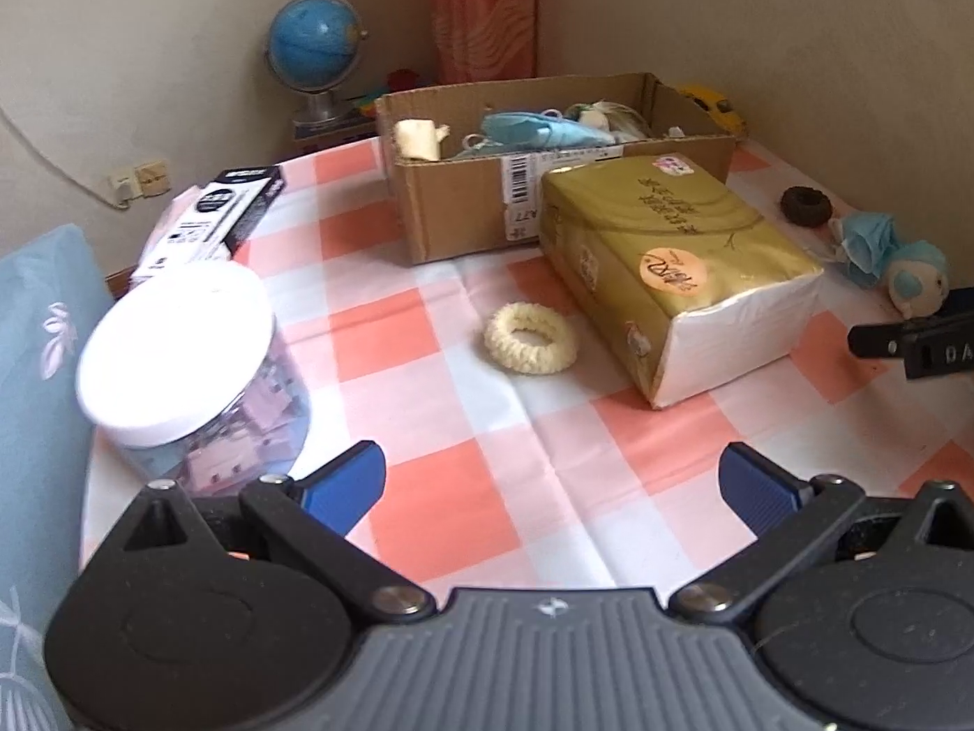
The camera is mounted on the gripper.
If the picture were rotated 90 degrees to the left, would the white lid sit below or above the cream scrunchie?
below
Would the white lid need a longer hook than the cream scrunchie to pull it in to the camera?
no
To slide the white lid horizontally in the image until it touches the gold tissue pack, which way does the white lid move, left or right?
right
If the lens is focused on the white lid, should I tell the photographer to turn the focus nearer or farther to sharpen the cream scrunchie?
farther
